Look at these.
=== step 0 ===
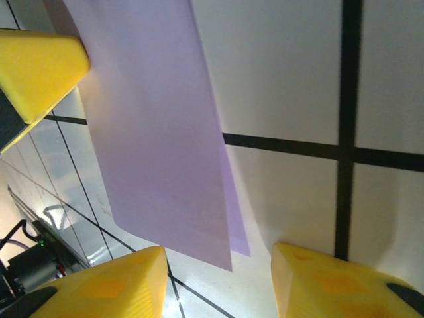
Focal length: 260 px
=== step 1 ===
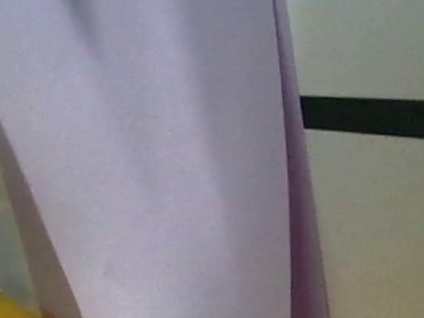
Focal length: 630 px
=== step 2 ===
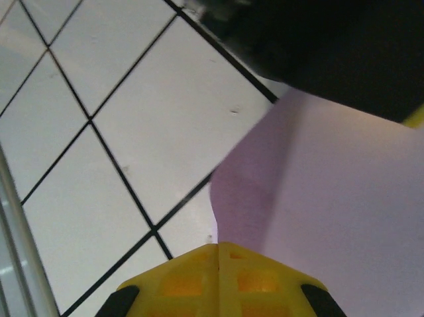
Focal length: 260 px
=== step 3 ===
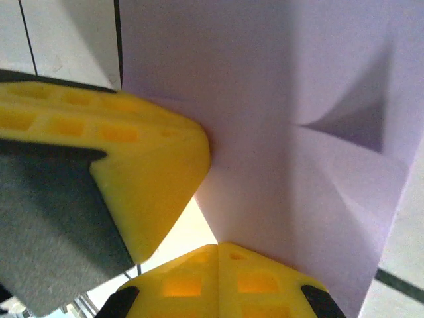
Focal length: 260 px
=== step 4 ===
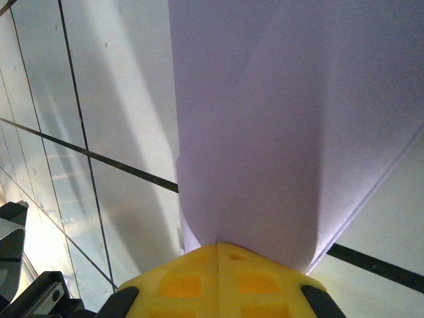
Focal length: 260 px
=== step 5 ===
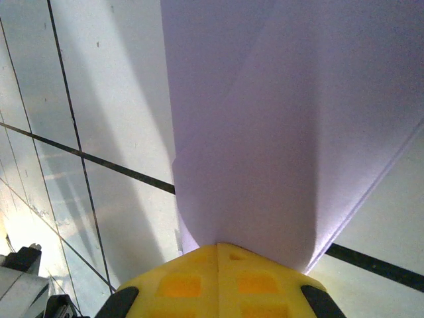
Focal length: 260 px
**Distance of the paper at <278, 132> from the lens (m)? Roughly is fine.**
0.07

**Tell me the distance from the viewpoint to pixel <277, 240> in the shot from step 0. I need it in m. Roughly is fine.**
0.09

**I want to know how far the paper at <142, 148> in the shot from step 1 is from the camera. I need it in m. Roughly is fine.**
0.11

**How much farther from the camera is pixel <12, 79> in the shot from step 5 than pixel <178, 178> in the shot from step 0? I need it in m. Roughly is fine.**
0.10

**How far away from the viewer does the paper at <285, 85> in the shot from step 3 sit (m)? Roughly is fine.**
0.07

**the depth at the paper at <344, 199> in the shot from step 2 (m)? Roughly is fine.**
0.11

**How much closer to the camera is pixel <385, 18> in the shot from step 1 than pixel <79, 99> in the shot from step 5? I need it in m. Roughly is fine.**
0.07

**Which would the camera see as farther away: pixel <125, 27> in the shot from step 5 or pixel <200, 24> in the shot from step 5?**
pixel <125, 27> in the shot from step 5

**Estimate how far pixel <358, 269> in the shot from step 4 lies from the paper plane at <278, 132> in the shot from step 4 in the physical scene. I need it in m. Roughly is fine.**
0.04

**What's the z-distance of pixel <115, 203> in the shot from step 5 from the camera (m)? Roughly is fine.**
0.14

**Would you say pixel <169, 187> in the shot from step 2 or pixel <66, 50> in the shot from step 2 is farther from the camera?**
pixel <66, 50> in the shot from step 2

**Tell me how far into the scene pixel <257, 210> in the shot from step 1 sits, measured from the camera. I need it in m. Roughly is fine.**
0.09

